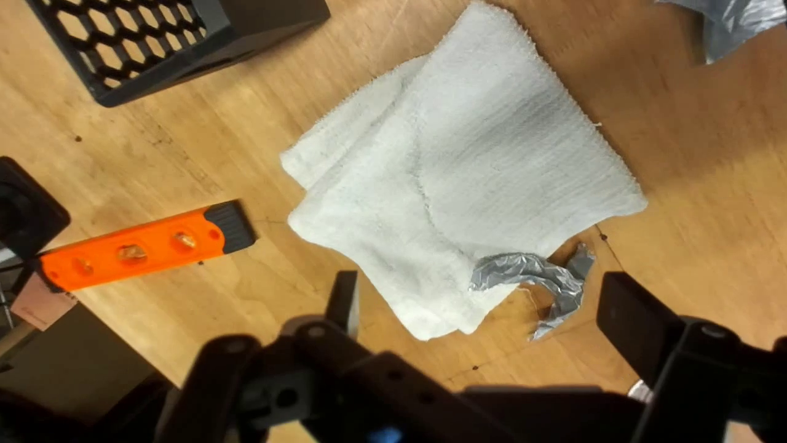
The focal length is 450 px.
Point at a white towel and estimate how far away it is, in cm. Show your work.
Position in the image: (457, 168)
Edge pixels: (353, 260), (570, 96)
Size in the image = sqrt((570 - 353)^2 + (260 - 96)^2) = 272 px
True size ≈ 19.5 cm
Depth = focal length * true size / size in the image = 450 * 19.5 / 272 = 32.3 cm
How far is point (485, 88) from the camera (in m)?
0.289
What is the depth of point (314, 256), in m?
0.382
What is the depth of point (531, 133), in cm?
29.8
